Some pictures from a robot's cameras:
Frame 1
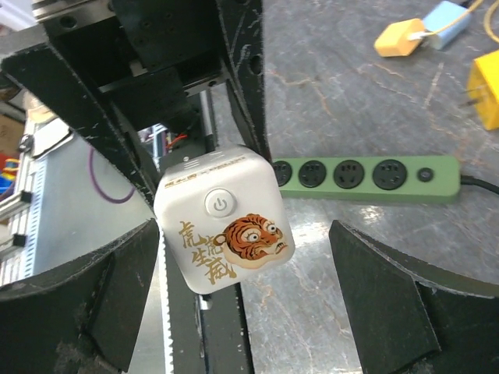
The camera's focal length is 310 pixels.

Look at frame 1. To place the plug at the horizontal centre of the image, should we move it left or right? Left
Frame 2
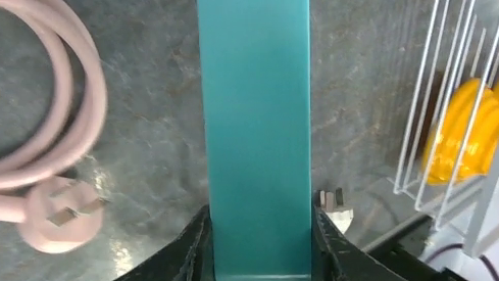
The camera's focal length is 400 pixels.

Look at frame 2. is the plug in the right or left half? Left
